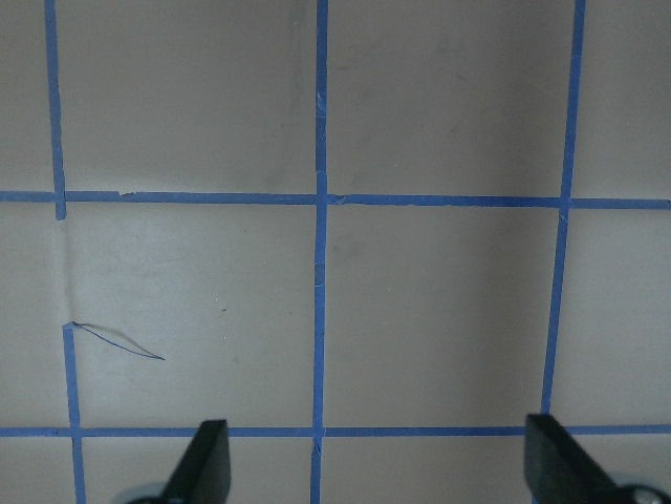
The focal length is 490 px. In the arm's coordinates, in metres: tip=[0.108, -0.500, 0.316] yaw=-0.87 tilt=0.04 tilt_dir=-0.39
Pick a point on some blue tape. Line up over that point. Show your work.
Blue tape: at (59, 207)
Spot straight below the gripper: (338, 281)
Offset right in the picture ≈ -0.261 m
Offset up in the picture ≈ 0.078 m
Picture right, in the arm's axes = (cos(yaw), sin(yaw)) = (cos(-0.87), sin(-0.87)) = (0.645, -0.764)
Picture up, in the arm's axes = (-sin(yaw), cos(yaw)) = (0.764, 0.645)
Move = offset right × picture right + offset up × picture up = -0.261 × (0.645, -0.764) + 0.078 × (0.764, 0.645) = (-0.109, 0.250) m
New position = tip + move = (0.108, -0.500) + (-0.109, 0.250) = (-0.001, -0.250) m
Distance to move = √((-0.109)² + 0.250²) = 0.273 m
Already lined up (within 0.02 m)? 0.273 ≥ 0.02, so no
